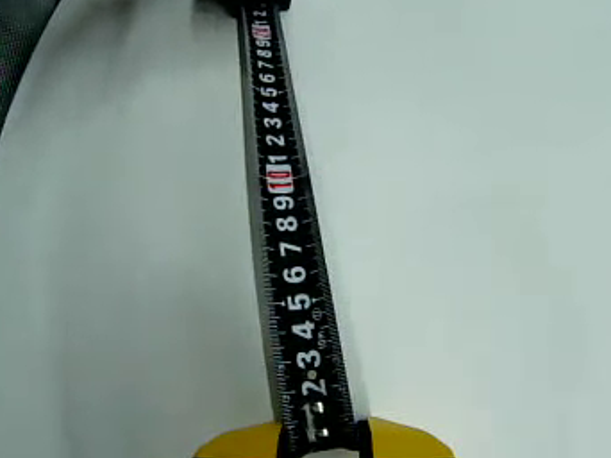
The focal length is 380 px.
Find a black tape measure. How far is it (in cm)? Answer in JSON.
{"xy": [302, 335], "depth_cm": 11.8}
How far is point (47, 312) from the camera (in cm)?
14.0
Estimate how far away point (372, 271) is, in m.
0.149
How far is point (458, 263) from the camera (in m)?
0.151
